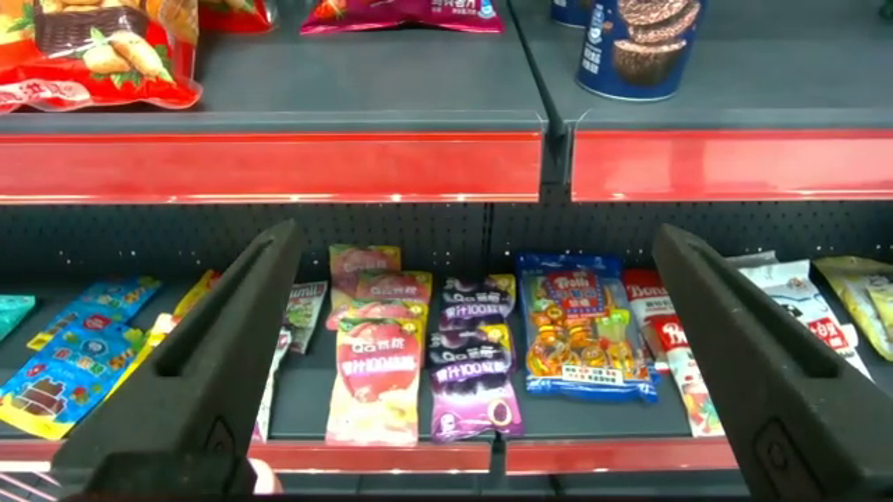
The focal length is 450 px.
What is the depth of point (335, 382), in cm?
58.3
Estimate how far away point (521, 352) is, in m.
0.61
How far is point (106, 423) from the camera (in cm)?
6.6
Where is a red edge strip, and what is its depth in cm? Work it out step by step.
Position in the image: (364, 166)
Edge pixels: (271, 135), (271, 201)
Size in the image = 201 - 135 = 66 px
True size ~ 3.8 cm
Depth = focal length * true size / size in the image = 450 * 3.8 / 66 = 25.9 cm
